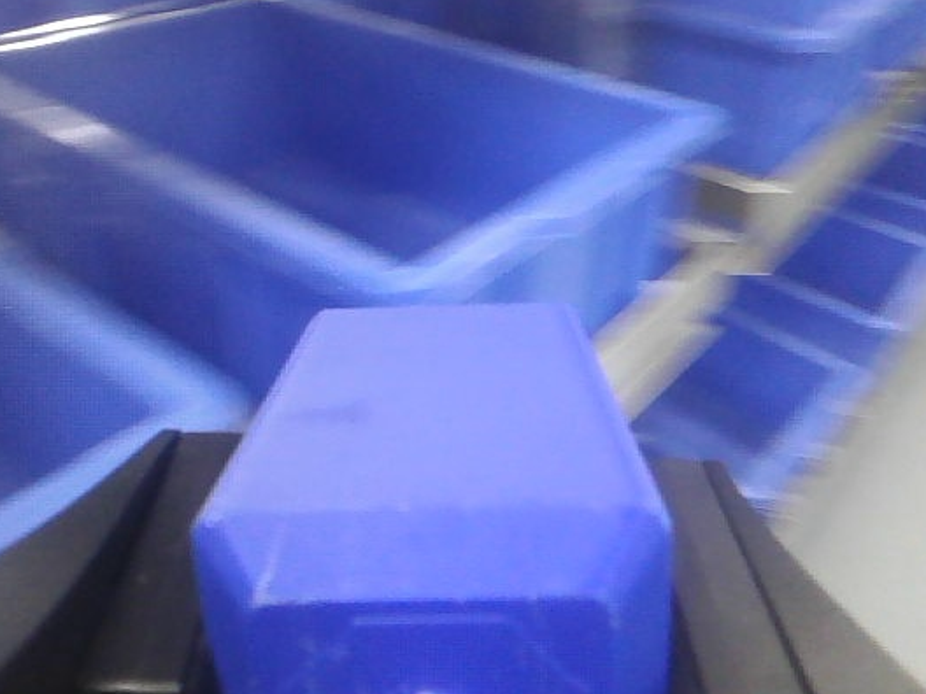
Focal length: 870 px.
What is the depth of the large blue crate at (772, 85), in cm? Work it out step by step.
Actual span: about 15.1 cm
Opposite edges: (765, 25), (782, 167)
Apparent span = sqrt((782 - 765)^2 + (167 - 25)^2) = 143 px
Depth = focal length * actual span / apparent span = 870 * 15.1 / 143 = 91.9 cm
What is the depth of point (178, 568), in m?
0.091
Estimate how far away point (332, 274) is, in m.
0.454
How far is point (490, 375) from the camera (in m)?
0.102
